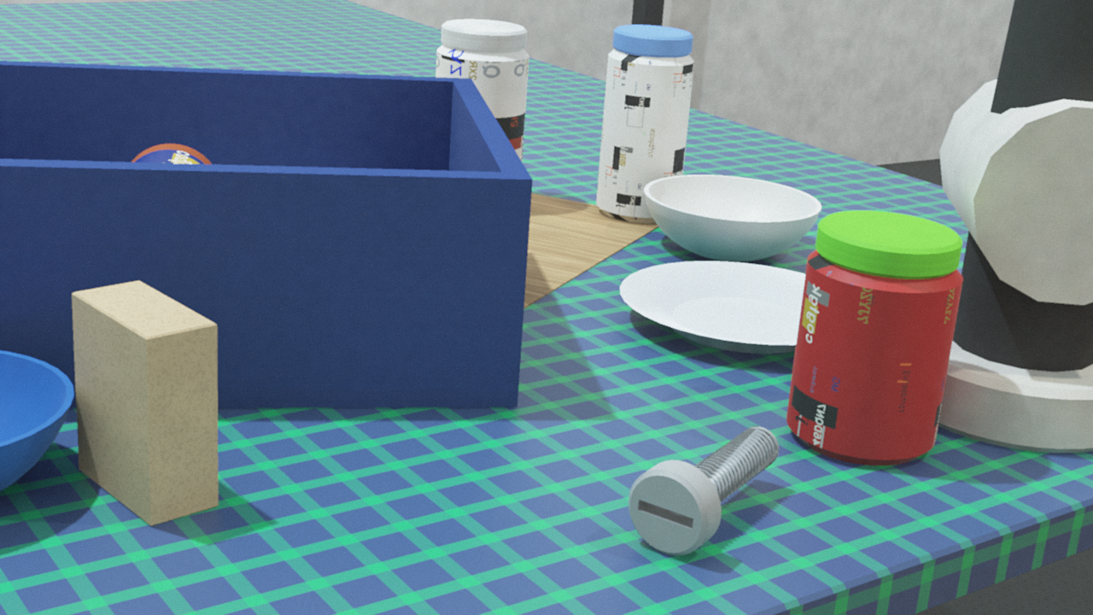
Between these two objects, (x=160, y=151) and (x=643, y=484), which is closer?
(x=643, y=484)

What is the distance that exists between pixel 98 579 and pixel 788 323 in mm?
468

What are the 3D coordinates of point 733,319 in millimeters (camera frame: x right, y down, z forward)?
(115, 7, 889)

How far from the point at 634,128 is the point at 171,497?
550 millimetres

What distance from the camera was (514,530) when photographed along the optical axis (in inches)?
24.49

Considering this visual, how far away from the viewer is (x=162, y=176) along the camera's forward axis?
676 millimetres

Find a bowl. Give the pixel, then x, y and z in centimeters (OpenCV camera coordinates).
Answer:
(733, 205), at (13.9, -7.6, 108.4)

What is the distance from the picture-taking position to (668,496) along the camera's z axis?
60.1 centimetres

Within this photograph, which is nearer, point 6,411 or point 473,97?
point 6,411

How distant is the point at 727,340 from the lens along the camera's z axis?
0.823 metres

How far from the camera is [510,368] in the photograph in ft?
2.419

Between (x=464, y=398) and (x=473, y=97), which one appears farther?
(x=473, y=97)

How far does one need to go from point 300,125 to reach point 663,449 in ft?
1.167

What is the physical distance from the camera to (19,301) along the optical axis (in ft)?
2.247

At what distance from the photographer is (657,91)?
3.455 feet

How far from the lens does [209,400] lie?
0.604 metres

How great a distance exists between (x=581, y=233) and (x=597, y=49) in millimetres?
2737

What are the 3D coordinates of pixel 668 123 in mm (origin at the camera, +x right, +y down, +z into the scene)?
(89, -135, 1064)
